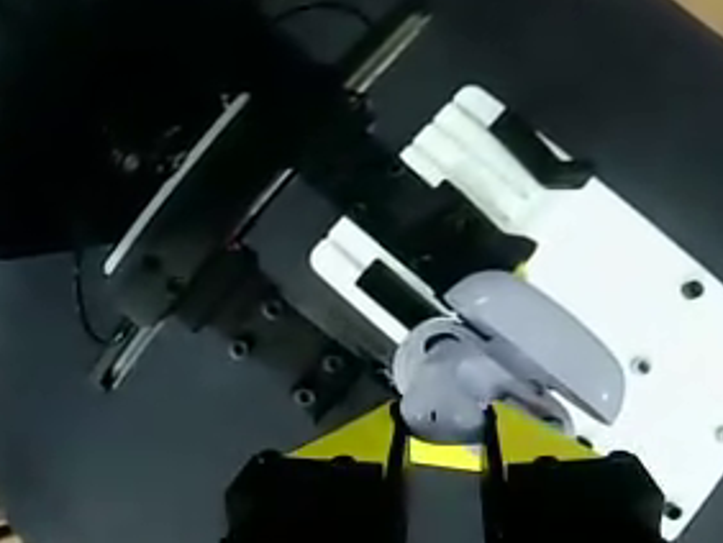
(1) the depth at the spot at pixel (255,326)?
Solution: Roughly 13.3 cm from the viewpoint.
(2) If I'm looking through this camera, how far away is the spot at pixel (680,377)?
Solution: Maybe 29.2 cm.
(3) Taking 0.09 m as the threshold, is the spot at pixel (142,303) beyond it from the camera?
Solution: yep
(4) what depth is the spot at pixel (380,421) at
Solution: I'd estimate 11.7 cm.
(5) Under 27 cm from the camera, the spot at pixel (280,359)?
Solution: yep
